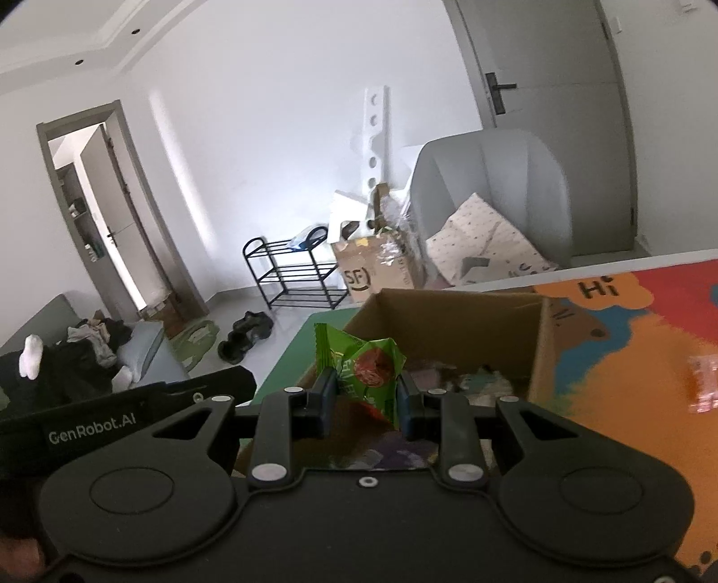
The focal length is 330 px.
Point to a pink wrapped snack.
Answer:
(702, 381)

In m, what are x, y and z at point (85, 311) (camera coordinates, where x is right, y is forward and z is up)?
(-2.246, 1.962, -0.121)

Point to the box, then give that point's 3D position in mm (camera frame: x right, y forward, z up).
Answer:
[453, 314], at (73, 279, -16)

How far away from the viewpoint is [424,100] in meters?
1.549

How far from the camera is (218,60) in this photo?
1655 mm

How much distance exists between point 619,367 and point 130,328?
185.1 centimetres

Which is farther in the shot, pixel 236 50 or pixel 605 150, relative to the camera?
pixel 236 50

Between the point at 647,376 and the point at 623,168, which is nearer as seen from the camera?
the point at 647,376

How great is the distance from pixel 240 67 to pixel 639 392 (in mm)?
2367

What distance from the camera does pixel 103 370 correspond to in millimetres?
1235

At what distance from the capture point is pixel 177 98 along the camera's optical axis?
186.1cm

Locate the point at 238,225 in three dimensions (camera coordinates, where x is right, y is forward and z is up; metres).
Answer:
(-0.953, 2.306, 0.521)

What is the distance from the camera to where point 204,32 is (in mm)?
1551

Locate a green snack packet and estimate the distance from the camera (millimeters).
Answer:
(364, 363), 134 millimeters

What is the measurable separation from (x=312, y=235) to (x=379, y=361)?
5.956 feet

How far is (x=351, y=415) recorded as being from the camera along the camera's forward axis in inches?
10.81

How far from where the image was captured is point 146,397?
0.102m

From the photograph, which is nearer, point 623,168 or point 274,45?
point 623,168

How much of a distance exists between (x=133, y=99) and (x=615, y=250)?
147.08 inches

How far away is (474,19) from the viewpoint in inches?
48.13
